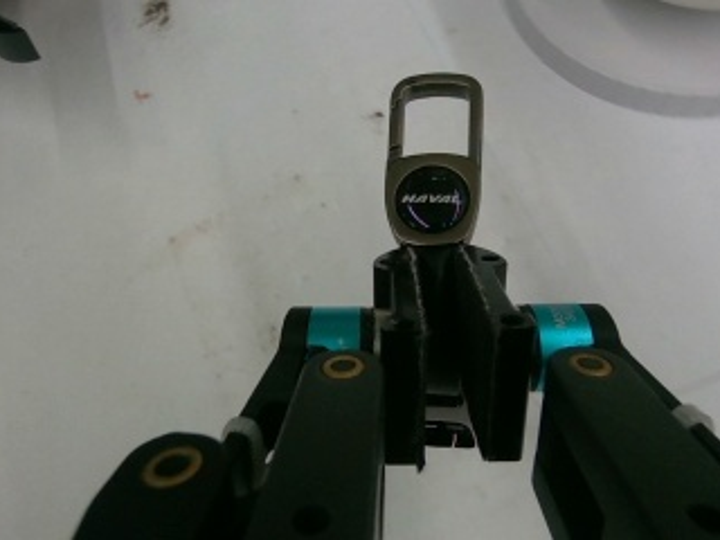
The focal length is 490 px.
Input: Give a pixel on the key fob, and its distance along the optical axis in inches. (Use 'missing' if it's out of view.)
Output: [433, 178], 4.7 inches
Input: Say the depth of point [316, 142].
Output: about 9.6 inches
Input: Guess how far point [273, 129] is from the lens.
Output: about 9.9 inches
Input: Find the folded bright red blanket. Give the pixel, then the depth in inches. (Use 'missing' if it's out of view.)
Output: missing
